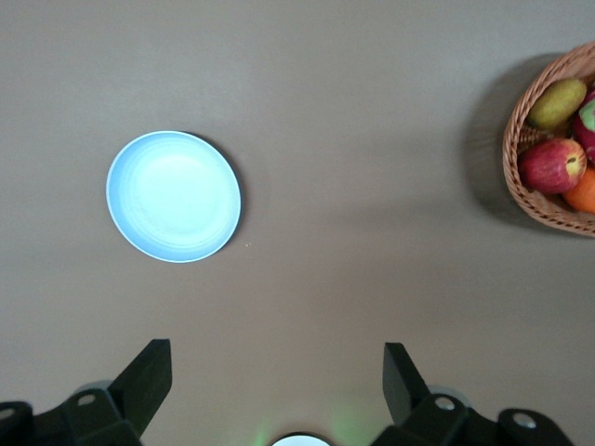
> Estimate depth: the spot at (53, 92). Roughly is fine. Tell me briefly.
The distance from the camera to the spot at (53, 92) is 0.51 metres.
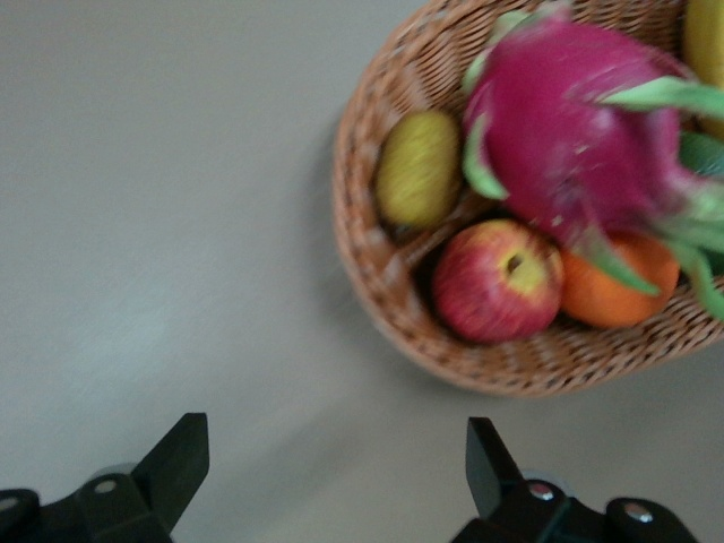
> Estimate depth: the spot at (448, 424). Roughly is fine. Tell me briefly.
The distance from the camera to the spot at (448, 424) is 0.33 metres.
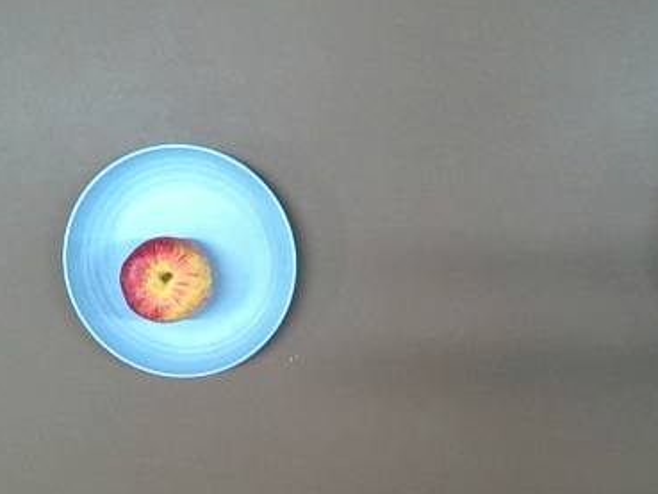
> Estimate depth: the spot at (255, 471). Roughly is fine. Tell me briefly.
The distance from the camera to the spot at (255, 471) is 0.63 metres.
